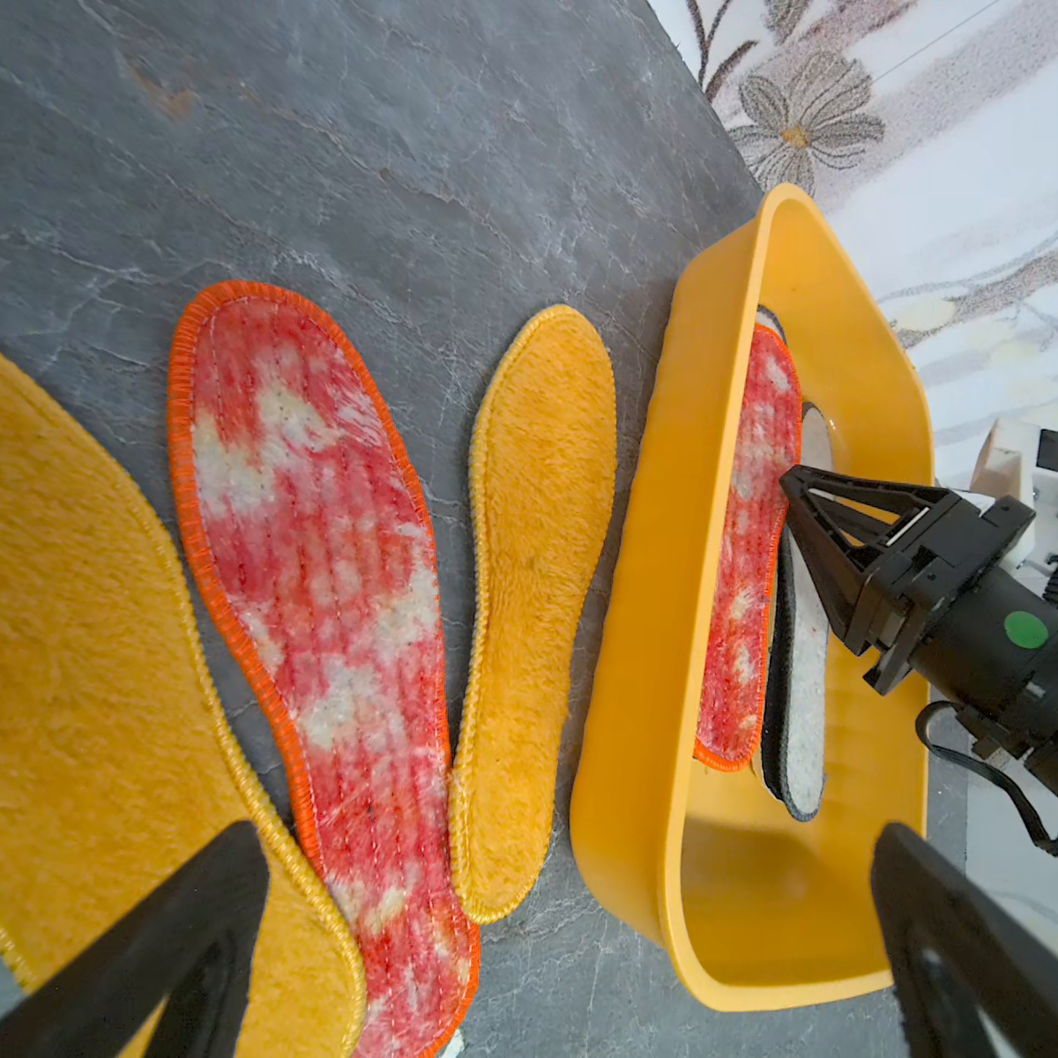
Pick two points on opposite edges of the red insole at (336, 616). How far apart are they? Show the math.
True span: about 23.5 cm
Opposite edges: (223, 284), (468, 1004)
Apparent span = sqrt((468 - 223)^2 + (1004 - 284)^2) = 761 px
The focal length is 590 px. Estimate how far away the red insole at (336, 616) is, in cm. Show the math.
Depth = focal length * true span / apparent span = 590 * 23.5 / 761 = 18.2 cm
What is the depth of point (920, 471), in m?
0.416
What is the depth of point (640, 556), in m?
0.260
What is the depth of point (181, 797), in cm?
15.2
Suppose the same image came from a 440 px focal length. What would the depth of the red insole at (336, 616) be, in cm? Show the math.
Depth = focal length * true span / apparent span = 440 * 23.5 / 761 = 13.6 cm
